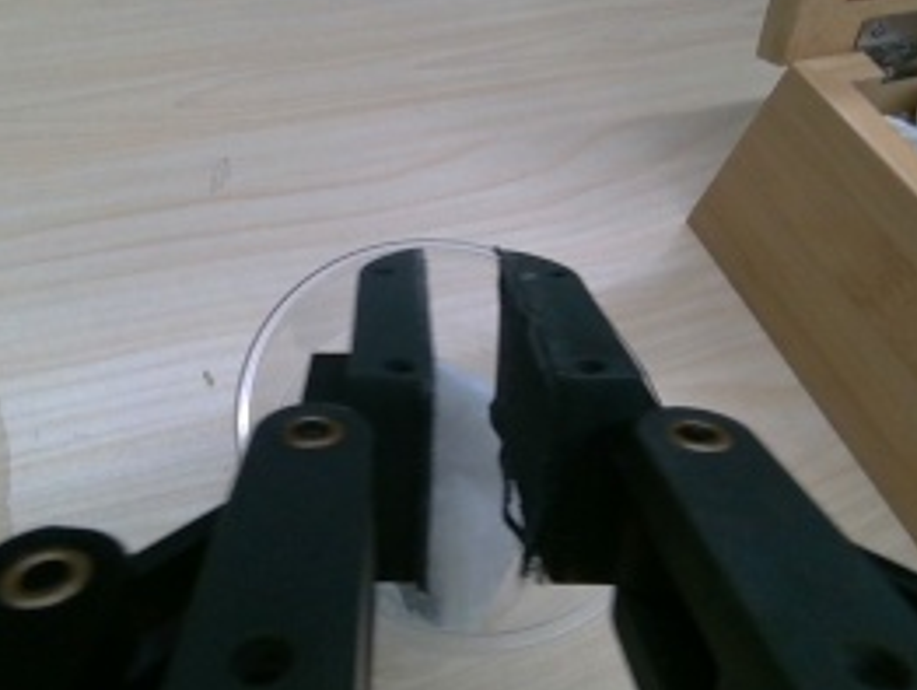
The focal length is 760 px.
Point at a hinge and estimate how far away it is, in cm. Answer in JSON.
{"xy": [908, 43], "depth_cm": 24.2}
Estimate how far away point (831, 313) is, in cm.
23.4
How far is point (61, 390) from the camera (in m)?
0.219
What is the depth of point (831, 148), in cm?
22.1
